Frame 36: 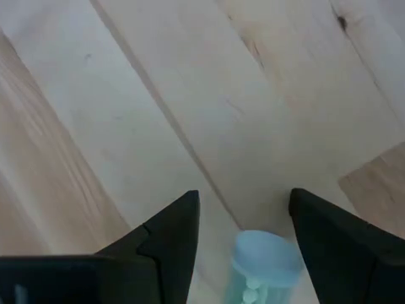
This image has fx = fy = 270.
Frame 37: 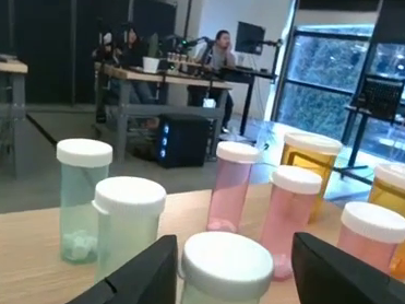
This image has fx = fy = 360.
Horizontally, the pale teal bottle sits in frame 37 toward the left.
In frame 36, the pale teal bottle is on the right.
